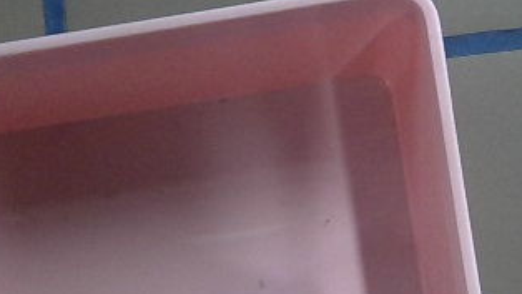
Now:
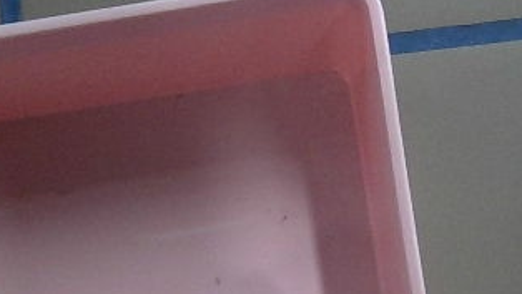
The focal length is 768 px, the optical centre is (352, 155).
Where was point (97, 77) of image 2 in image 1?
[146, 83]
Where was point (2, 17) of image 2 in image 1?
[46, 23]
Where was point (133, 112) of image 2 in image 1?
[177, 116]
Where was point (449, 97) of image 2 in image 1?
[490, 101]
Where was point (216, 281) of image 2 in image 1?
[260, 284]
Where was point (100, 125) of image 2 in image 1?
[144, 129]
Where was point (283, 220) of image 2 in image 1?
[326, 223]
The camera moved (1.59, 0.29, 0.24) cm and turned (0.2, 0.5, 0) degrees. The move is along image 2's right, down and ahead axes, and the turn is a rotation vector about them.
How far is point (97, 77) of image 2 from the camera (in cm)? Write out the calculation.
In image 1: (146, 83)
Lens distortion: small
Corrected for the turn = (146, 83) rotated by (-0.2, -0.5, 0) degrees = (139, 86)
Shift in x = 139 − 97 = 42 px
Pixels from centre = 139 − 352 = -213 px
Depth = (focal length × move right − pixels from centre × move ahead) ÷ shift = (768 × 1.59 − (-213) × 0.24) ÷ 42 = (1221.12 − (-51.12)) ÷ 42 = 1272.24 ÷ 42 = 30.3 cm
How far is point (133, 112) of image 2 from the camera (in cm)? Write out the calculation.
In image 1: (177, 116)
Lens distortion: small
Corrected for the turn = (177, 116) rotated by (-0.2, -0.5, 0) degrees = (170, 119)
Shift in x = 170 − 133 = 37 px
Pixels from centre = 170 − 352 = -182 px
Depth = (focal length × move right − pixels from centre × move ahead) ÷ shift = (768 × 1.59 − (-182) × 0.24) ÷ 37 = (1221.12 − (-43.68)) ÷ 37 = 1264.8 ÷ 37 = 34.2 cm
